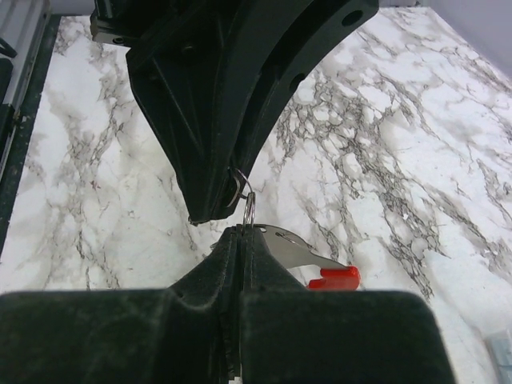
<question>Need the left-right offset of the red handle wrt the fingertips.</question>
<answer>Roughly 4.9 cm to the right.</answer>
